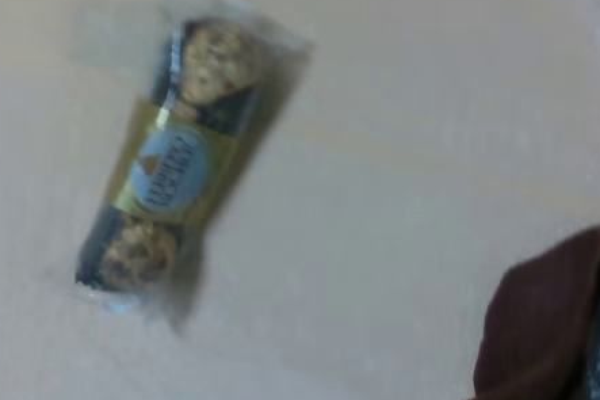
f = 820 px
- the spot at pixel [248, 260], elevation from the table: 0.0 inches
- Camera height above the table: 13.2 inches
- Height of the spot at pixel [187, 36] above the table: 0.9 inches
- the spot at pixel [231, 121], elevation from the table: 0.8 inches
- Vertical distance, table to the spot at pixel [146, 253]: 1.1 inches
